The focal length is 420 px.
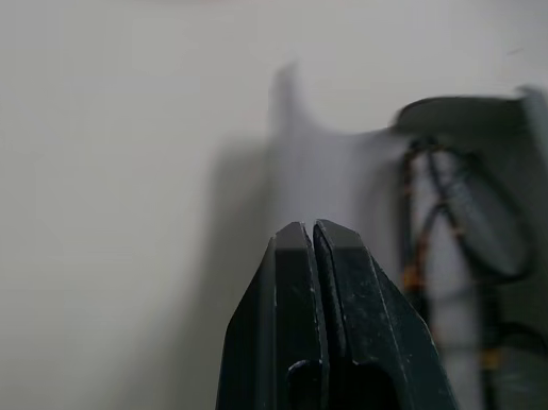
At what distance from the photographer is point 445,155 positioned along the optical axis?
0.164 meters

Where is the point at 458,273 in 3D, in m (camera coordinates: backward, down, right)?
(-0.146, 0.024, 0.063)

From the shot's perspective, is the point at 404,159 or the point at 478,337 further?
the point at 404,159

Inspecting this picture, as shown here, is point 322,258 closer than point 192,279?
Yes

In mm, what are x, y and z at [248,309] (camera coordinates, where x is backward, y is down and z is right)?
(-67, 16, -4)

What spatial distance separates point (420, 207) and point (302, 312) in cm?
10.7

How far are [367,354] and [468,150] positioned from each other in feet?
0.426

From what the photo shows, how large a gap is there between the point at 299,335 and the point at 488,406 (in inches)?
3.97

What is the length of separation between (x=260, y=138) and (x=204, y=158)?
1.01 inches

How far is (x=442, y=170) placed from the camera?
162mm

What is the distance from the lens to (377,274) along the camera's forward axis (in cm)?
7.2

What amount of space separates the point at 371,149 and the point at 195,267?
8.7 cm

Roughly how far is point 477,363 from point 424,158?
0.252ft

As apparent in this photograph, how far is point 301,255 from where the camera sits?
0.077 meters

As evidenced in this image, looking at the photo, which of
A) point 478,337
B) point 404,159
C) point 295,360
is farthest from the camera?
point 404,159

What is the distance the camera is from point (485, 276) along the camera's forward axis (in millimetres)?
144

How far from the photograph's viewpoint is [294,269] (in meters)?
0.073

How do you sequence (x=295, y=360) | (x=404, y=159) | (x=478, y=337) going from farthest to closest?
1. (x=404, y=159)
2. (x=478, y=337)
3. (x=295, y=360)

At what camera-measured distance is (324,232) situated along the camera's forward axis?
0.082 metres

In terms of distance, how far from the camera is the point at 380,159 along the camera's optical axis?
175 millimetres

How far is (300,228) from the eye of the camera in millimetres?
86

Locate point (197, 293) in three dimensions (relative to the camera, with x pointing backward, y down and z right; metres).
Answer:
(-0.160, 0.034, -0.029)

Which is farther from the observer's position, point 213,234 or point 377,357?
point 213,234
